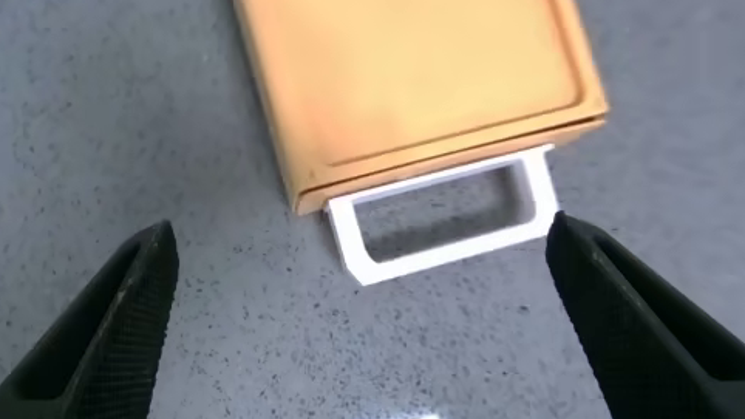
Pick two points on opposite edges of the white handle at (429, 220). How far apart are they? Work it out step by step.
True size ≈ 14.7 cm
Endpoints: (338, 244), (554, 189)
Size in the image = sqrt((554 - 338)^2 + (244 - 189)^2) = 223 px
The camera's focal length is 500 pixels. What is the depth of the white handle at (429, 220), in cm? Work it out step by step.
Depth = focal length * true size / size in the image = 500 * 14.7 / 223 = 33.0 cm
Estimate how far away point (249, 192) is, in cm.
34.8
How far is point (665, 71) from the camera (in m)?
0.389
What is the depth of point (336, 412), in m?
0.341
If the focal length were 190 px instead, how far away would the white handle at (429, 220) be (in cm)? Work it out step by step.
Depth = focal length * true size / size in the image = 190 * 14.7 / 223 = 12.5 cm
